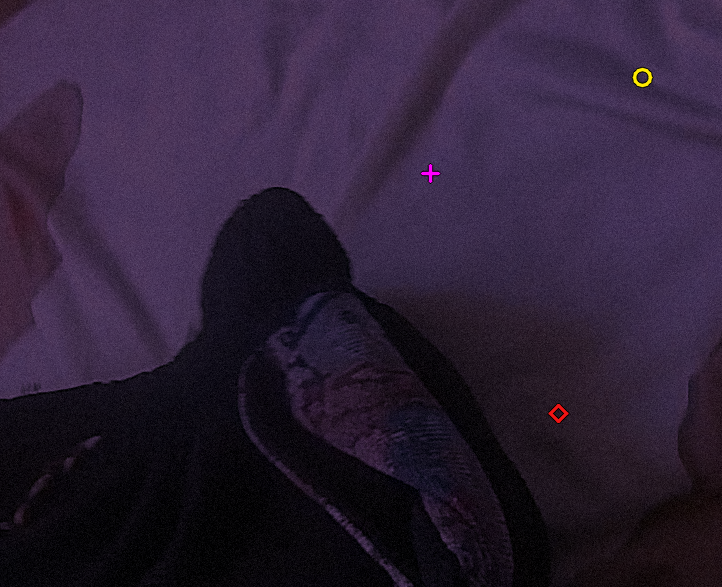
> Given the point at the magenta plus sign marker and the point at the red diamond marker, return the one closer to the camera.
point at the red diamond marker
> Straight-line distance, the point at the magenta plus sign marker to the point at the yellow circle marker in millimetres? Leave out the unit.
78
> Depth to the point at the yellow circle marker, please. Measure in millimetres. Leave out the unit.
244
